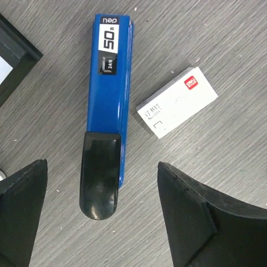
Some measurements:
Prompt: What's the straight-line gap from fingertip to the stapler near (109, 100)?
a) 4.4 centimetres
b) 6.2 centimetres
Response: a) 4.4 centimetres

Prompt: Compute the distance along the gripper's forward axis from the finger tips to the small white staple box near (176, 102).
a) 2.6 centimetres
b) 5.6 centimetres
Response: b) 5.6 centimetres

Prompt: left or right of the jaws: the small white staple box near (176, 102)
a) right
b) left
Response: a) right

